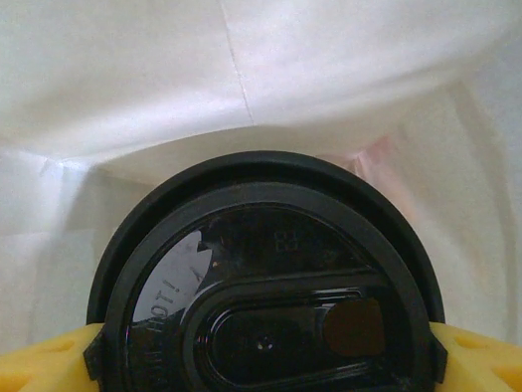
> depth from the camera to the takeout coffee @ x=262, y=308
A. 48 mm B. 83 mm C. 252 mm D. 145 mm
B
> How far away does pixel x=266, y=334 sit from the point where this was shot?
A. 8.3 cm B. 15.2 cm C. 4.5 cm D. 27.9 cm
A
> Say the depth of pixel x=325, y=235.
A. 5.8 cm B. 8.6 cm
B
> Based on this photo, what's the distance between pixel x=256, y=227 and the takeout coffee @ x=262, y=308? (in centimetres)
1.8 cm
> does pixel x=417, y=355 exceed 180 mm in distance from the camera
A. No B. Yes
A
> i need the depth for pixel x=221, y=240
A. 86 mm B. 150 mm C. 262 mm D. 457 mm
A
